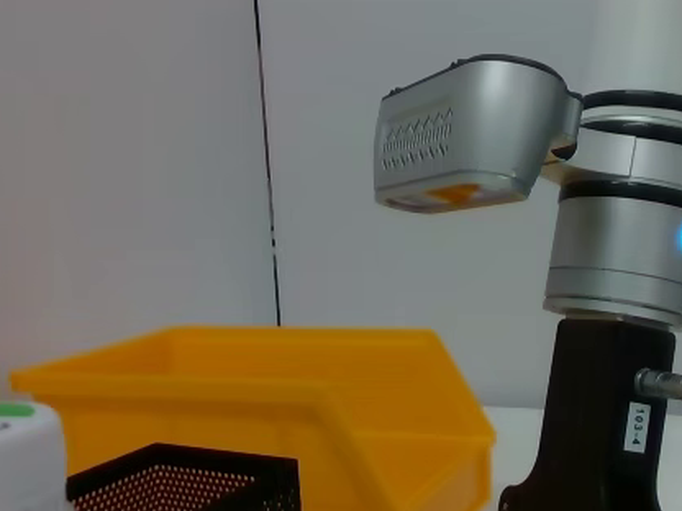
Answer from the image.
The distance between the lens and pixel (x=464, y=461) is 0.514 meters.
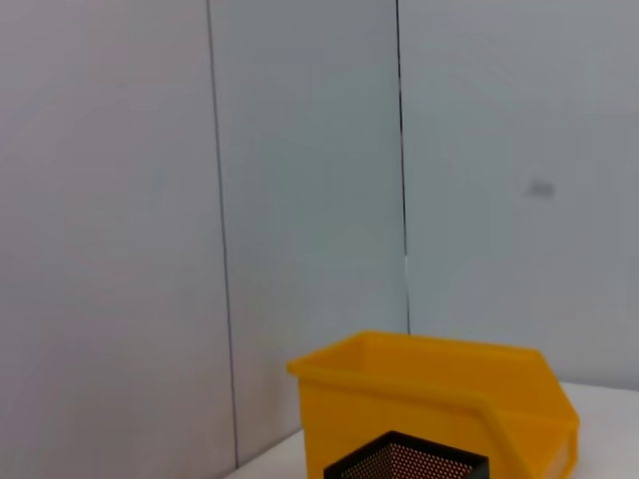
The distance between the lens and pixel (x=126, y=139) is 0.506 meters.
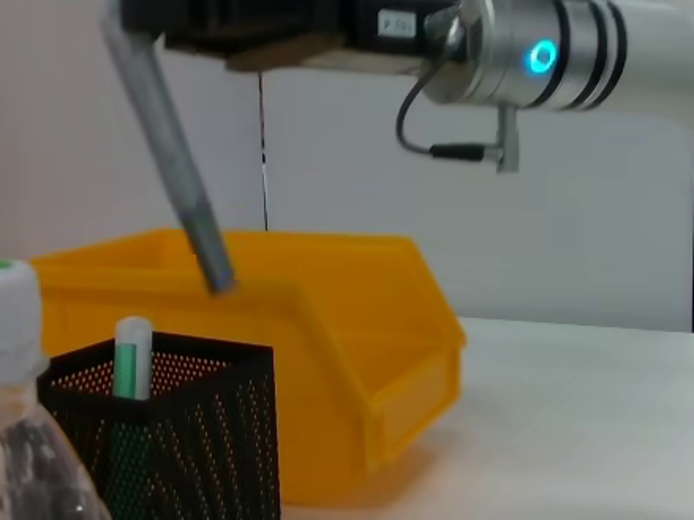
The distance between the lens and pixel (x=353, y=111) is 0.895 meters.
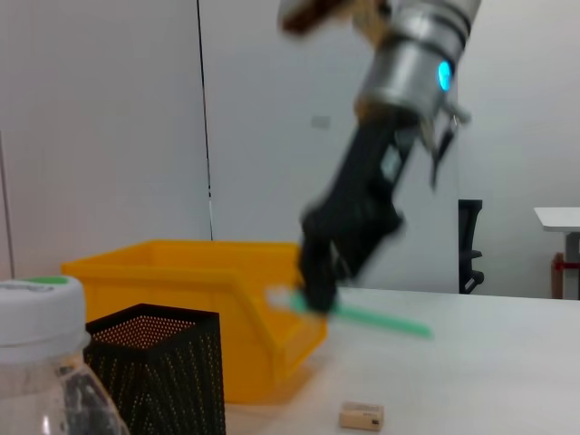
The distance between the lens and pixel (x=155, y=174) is 0.786 meters.
